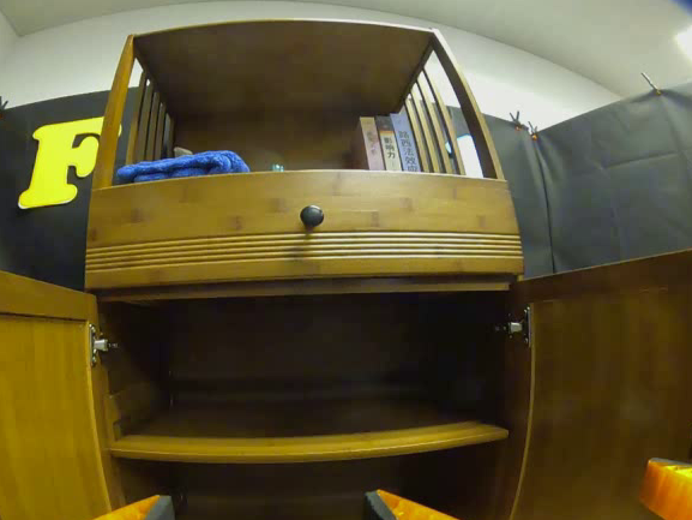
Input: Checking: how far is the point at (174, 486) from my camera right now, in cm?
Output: Roughly 61.4 centimeters from the viewpoint.
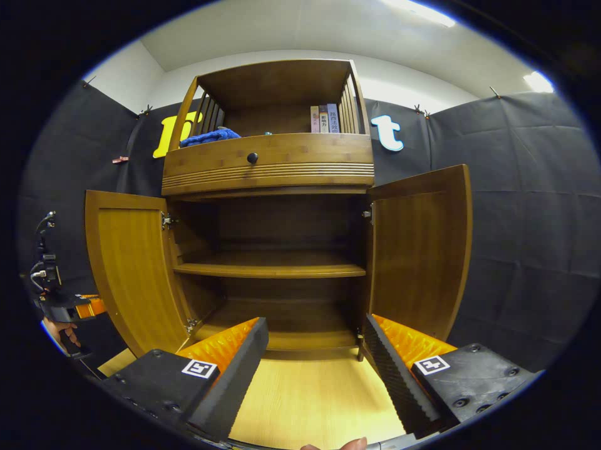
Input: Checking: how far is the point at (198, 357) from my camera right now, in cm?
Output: Roughly 7.7 centimeters from the viewpoint.
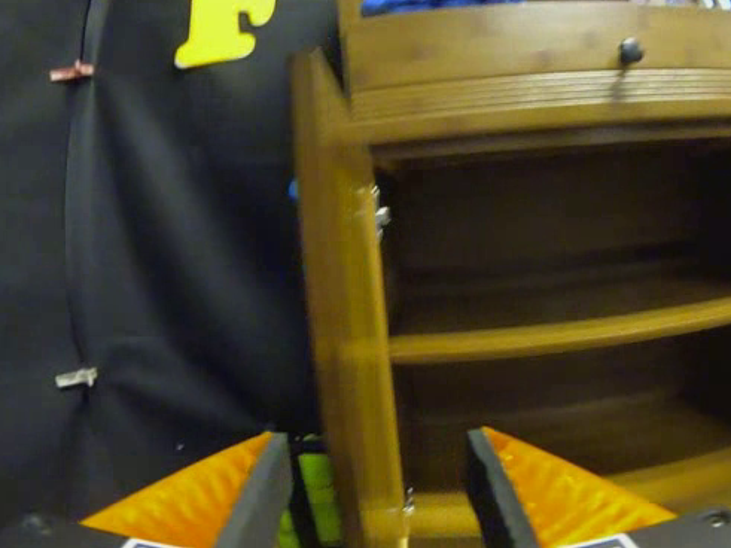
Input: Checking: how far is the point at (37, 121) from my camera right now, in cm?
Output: Roughly 75.9 centimeters from the viewpoint.
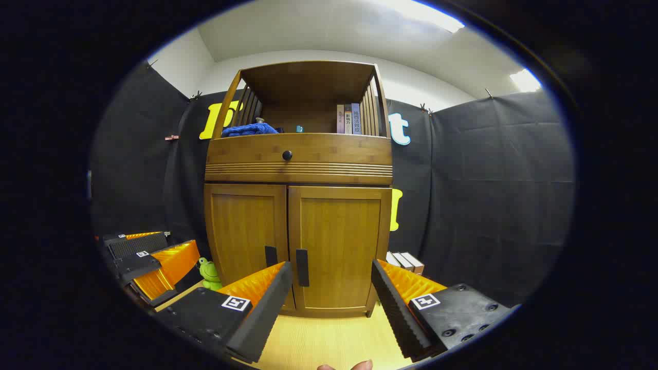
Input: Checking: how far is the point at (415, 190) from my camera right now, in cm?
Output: Roughly 106.1 centimeters from the viewpoint.
